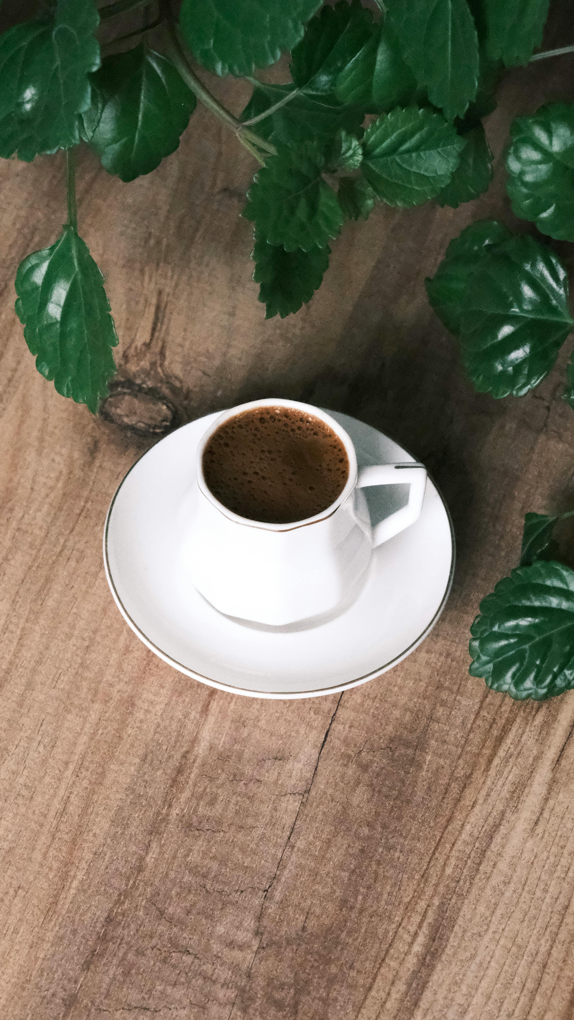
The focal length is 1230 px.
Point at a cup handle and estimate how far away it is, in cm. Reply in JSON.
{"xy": [396, 479], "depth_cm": 39.0}
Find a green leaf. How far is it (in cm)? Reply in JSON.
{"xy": [68, 319], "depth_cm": 39.6}
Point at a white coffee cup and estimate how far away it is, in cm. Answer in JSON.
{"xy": [291, 549], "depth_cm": 38.2}
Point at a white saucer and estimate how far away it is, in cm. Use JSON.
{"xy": [263, 647], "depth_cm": 40.5}
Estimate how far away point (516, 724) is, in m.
0.432
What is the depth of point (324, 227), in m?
0.379
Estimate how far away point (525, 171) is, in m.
0.394
